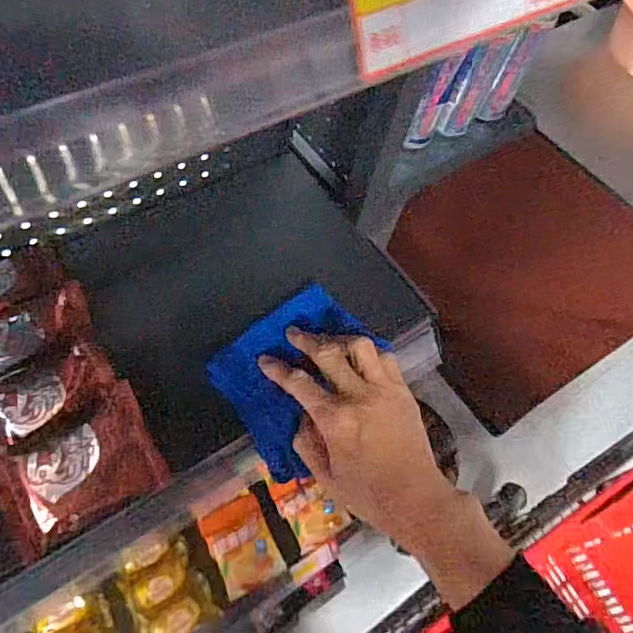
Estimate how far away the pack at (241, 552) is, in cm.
86.2
